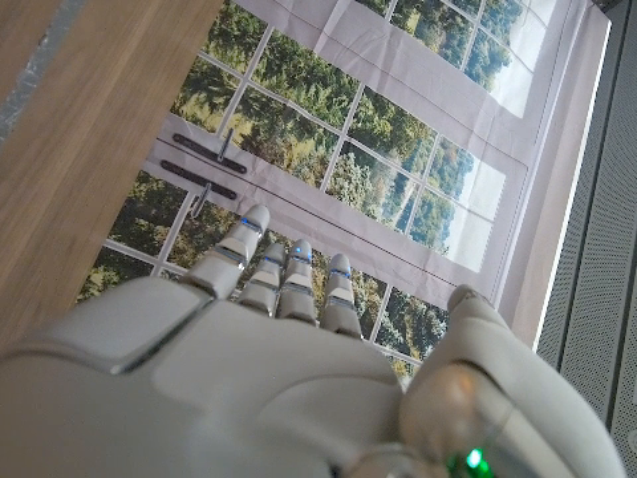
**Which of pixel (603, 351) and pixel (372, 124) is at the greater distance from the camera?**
pixel (603, 351)

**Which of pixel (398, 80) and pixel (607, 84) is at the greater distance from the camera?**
pixel (607, 84)

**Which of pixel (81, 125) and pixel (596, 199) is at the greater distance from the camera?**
pixel (596, 199)

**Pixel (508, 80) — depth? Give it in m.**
0.702

